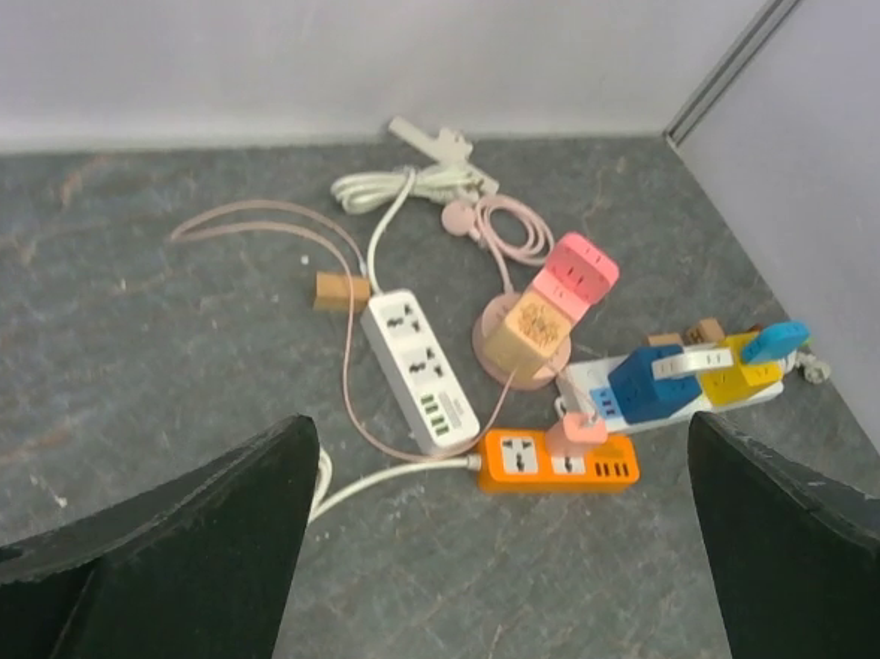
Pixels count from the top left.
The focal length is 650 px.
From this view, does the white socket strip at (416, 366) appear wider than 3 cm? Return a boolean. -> True
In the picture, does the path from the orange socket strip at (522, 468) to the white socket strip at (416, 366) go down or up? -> Up.
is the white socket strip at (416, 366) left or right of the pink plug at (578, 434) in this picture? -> Left.
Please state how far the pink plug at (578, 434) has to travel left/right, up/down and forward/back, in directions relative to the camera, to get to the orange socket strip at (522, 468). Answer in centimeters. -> Left: 5.0 cm, down: 3.2 cm and forward: 0.9 cm.
